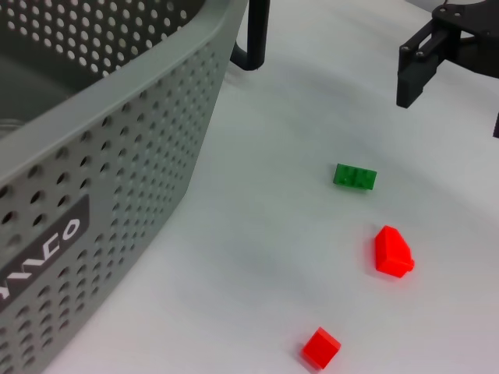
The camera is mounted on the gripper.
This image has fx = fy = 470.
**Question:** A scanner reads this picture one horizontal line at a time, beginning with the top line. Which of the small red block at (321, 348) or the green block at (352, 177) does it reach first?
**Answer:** the green block

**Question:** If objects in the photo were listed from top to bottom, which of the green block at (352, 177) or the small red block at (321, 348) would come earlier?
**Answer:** the green block

